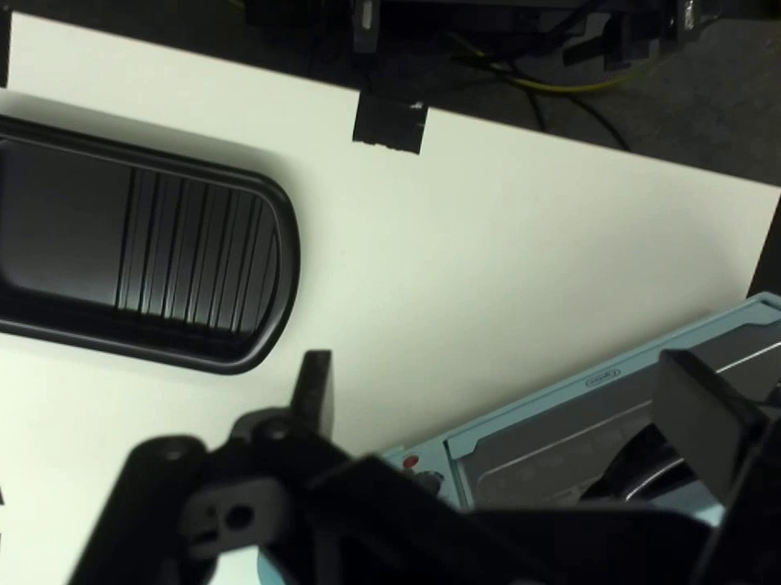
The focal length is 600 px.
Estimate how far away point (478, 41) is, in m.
1.122
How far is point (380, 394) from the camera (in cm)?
47.8
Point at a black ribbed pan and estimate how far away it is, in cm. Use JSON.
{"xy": [114, 246], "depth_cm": 44.6}
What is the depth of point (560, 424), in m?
0.414
